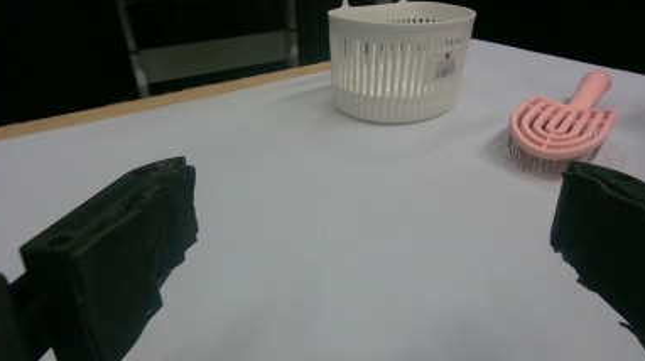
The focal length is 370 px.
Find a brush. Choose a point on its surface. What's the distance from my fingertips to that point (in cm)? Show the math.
Where the fingertips would meet: at (368, 183), depth ≈ 11.4 cm
Brush: at (563, 125), depth ≈ 30.7 cm
Forward = object depth − fingertip depth = 30.7 − 11.4 = 19.3 cm
Right of the fingertips ≈ 18.0 cm
Down from the fingertips ≈ -3.6 cm
Distance = √(forward² + right² + down²) = √(19.3² + 18.0² + (-3.6)²) = 26.6 cm
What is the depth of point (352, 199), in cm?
26.9
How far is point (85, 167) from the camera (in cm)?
30.3
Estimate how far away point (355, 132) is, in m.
0.365
